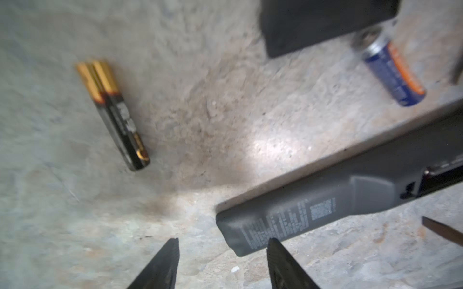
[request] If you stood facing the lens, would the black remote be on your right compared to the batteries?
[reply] No.
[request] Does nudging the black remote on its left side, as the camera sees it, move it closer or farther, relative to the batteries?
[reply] Farther.
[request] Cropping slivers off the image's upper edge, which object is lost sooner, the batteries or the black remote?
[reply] The batteries.
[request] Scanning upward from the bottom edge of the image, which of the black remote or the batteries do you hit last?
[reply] The batteries.
